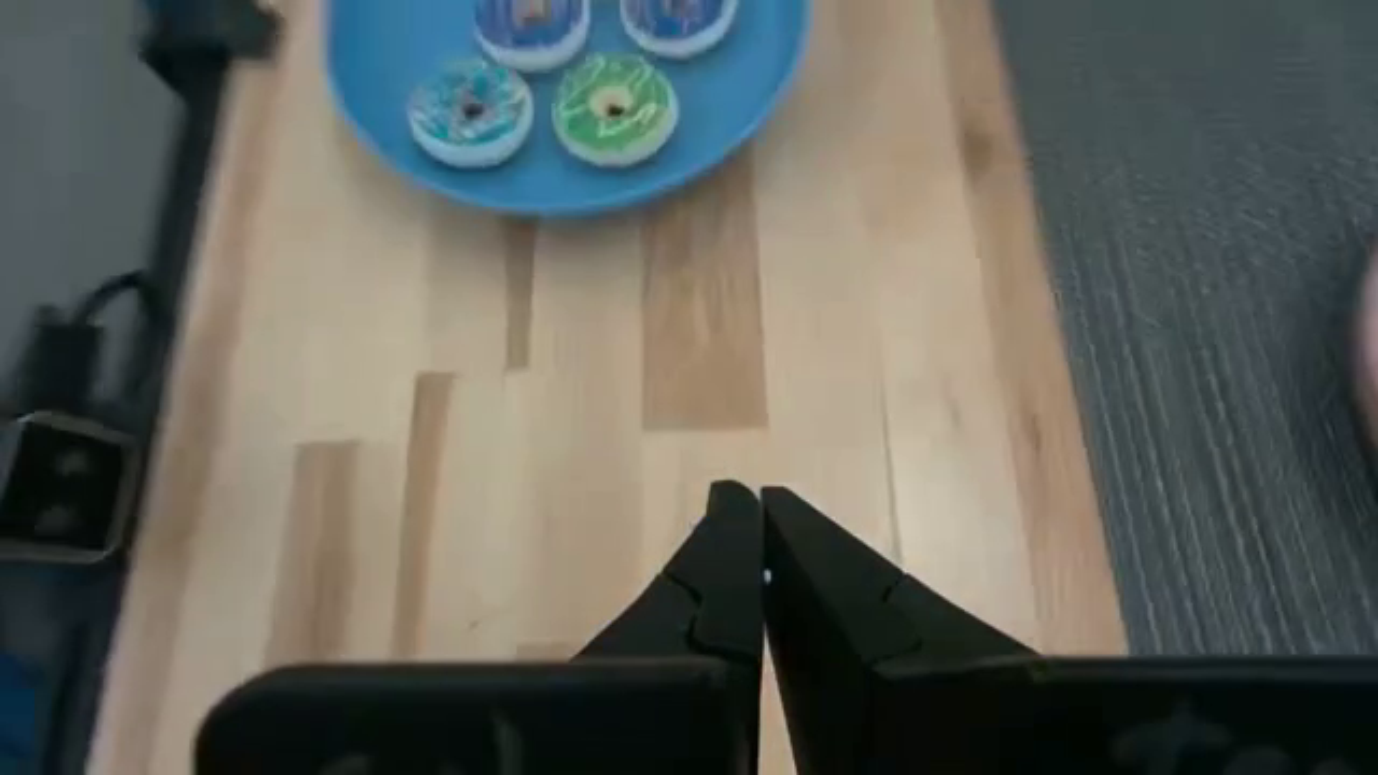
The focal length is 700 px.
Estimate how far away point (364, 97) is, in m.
0.281
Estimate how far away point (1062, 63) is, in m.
0.301
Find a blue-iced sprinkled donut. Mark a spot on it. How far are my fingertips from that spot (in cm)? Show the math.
Where the fingertips would meet: pixel (759, 511), depth ≈ 10.9 cm
Blue-iced sprinkled donut: pixel (470, 108), depth ≈ 27.5 cm
Forward = object depth - fingertip depth = 27.5 - 10.9 = 16.6 cm
Right of the fingertips ≈ -9.8 cm
Down from the fingertips ≈ -13.0 cm
Straight-line distance = √(forward² + right² + down²) = √(16.6² + (-9.8)² + (-13.0)²) = 23.3 cm
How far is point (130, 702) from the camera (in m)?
0.229
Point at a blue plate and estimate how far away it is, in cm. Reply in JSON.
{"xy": [395, 39], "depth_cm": 29.5}
